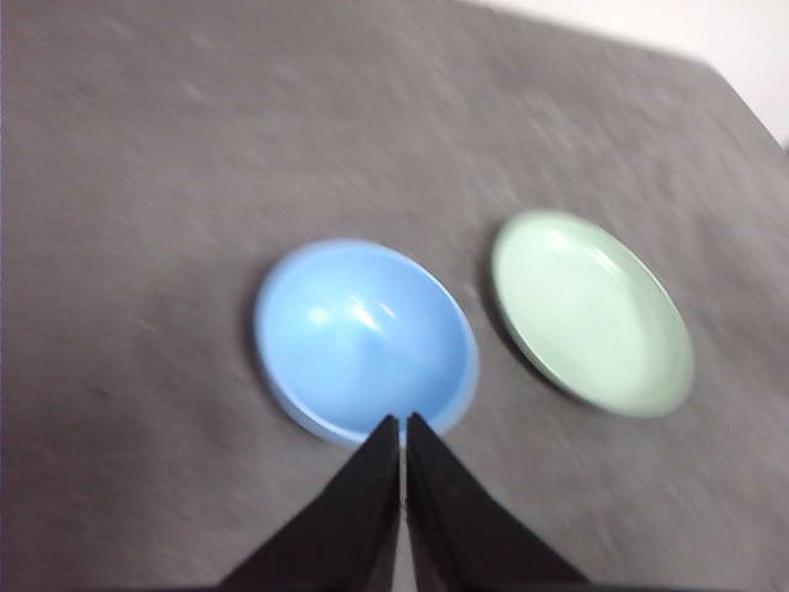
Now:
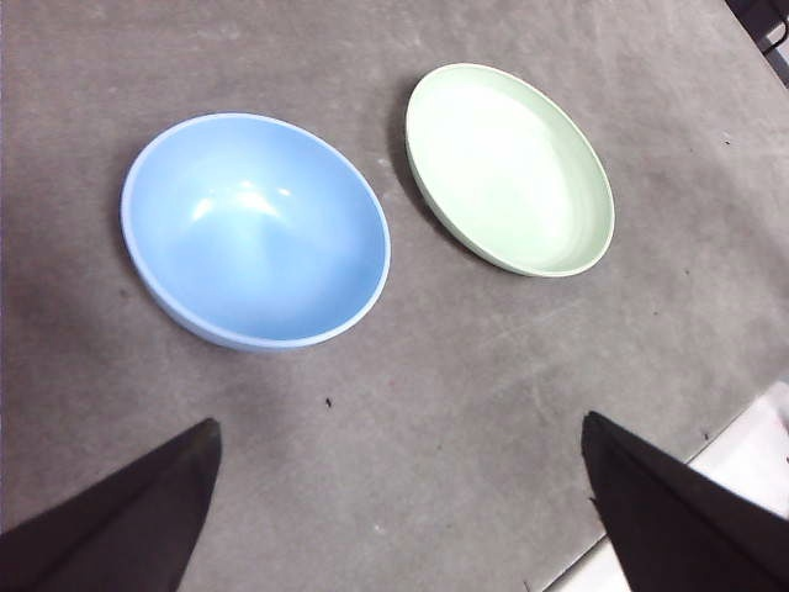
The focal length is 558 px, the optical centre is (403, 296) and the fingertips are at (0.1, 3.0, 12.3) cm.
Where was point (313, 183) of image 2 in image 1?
[414, 305]
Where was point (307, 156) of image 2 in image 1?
[412, 281]
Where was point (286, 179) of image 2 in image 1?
[391, 300]
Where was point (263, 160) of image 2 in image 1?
[374, 283]
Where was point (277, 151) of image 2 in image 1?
[387, 277]
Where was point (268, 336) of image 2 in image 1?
[356, 430]
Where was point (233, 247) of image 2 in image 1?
[340, 353]
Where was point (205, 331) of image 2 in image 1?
[308, 419]
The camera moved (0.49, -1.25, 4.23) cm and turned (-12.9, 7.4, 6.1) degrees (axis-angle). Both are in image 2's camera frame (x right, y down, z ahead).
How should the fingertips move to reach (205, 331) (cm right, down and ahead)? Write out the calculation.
Same point in image 1: (308, 419)
Lens distortion: small
With the camera's turn undone = (308, 419) rotated by (12.9, -7.4, -6.1) degrees = (242, 306)
Parallax in x = 242 - 205 = 37 px
Pixels from centre = 242 - 403 = -161 px
Depth = (focal length * move right - pixels from centre * move ahead) / parallax = (558 * 0.49 - (-161) * 4.23) / 37 = (273.42 - (-681.03)) / 37 = 954.45 / 37 = 25.8 cm
Right of the camera = (x - centre x) * depth / focal length = (205 - 403) * 25.8 / 558 = -9.2 cm
Down from the camera = (y - centre y) * depth / focal length = (331 - 296) * 25.8 / 558 = 1.6 cm
From the fingertips = (right, down, depth) - fingertips = (-9.2, 1.6, 25.8) - (0.1, 3.0, 12.3) = (-9.3, -1.4, 13.5) cm
Would the fingertips close on that exact spot? no
